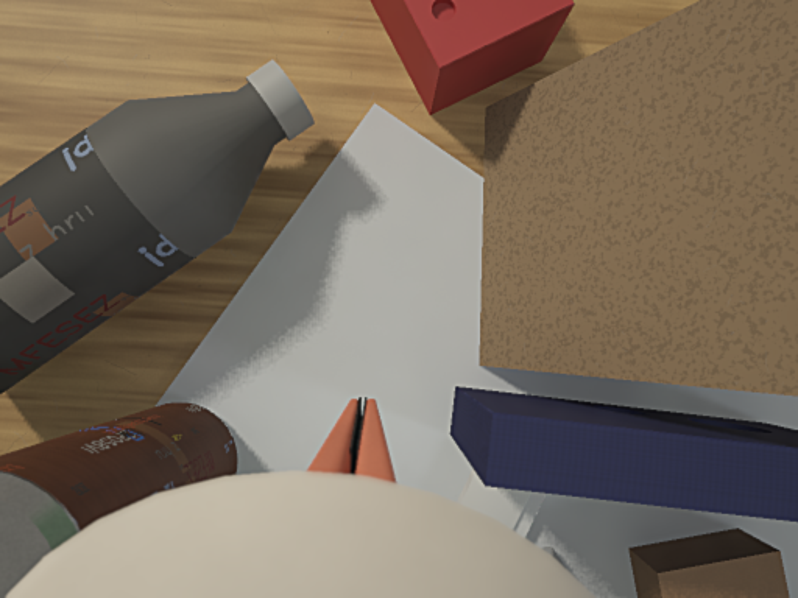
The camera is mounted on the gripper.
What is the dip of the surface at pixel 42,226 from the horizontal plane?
5 degrees
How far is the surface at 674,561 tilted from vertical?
1 degree
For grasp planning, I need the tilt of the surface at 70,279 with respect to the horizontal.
41 degrees
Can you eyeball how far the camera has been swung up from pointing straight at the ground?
4 degrees
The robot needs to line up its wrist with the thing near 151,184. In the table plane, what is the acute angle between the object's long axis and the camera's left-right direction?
36 degrees
